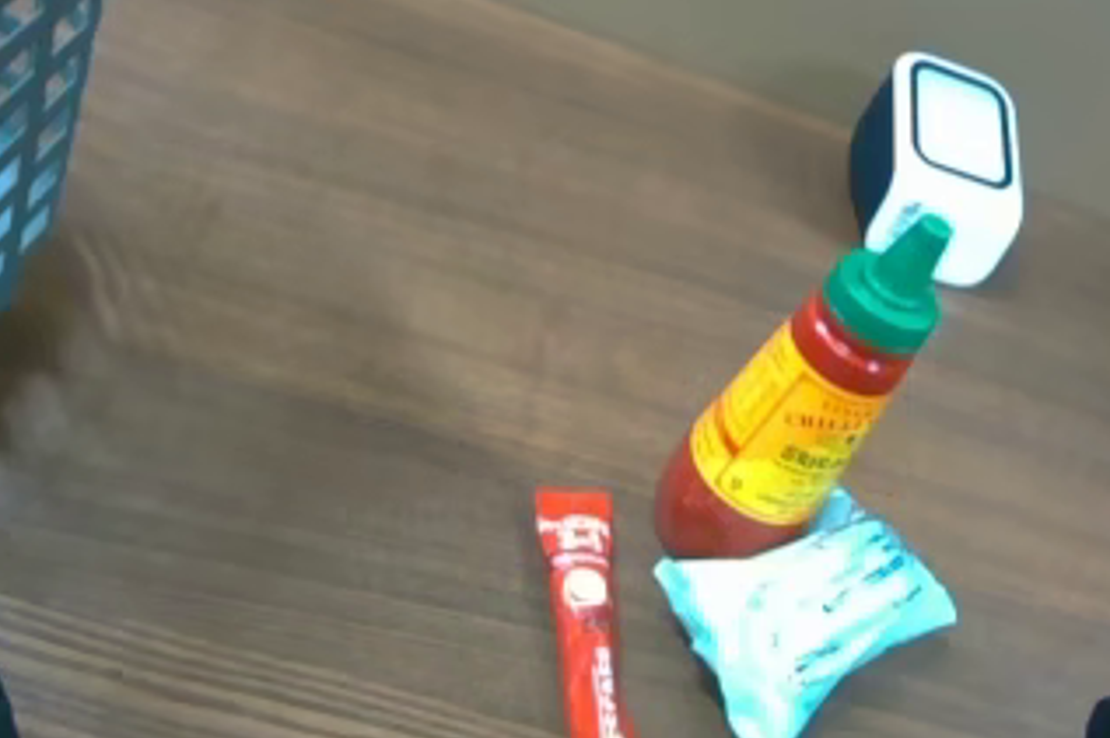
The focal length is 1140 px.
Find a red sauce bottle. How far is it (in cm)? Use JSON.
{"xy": [761, 459], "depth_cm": 43.8}
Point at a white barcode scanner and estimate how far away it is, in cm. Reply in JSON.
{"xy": [933, 145], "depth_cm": 68.4}
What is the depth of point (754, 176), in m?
0.72
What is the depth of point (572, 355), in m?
0.55
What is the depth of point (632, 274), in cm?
60.8
